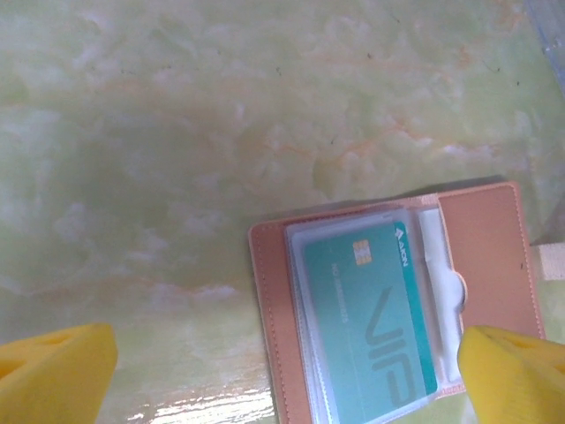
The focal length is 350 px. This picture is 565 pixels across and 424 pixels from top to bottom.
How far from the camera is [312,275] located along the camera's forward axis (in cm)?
15.4

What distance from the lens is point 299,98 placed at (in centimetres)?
17.0

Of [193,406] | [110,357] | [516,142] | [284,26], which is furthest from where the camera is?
[516,142]

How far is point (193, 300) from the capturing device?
0.148 metres

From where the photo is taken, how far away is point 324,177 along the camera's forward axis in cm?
17.1

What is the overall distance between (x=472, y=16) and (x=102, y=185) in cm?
22.8

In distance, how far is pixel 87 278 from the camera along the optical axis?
13.6 cm

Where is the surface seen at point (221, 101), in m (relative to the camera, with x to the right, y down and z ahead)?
(-0.028, -0.050, 0.158)

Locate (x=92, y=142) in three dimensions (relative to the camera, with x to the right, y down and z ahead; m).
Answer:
(-0.077, -0.028, 0.140)

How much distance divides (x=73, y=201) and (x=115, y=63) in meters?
0.060

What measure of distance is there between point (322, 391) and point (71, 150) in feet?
0.485

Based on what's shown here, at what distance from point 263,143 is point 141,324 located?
3.71 inches

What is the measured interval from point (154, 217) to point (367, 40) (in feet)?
0.467

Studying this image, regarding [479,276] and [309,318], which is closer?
[309,318]

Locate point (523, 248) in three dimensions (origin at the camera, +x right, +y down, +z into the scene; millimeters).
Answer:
(144, 22, 205)

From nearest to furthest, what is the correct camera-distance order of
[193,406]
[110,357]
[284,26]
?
[110,357] → [193,406] → [284,26]

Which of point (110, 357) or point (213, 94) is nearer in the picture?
point (110, 357)

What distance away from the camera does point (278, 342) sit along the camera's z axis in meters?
0.158

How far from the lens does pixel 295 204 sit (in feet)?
0.541

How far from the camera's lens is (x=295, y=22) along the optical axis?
17.2cm

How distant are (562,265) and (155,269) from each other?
0.241 meters

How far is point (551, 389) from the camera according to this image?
0.062m

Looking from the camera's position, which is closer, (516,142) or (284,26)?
(284,26)
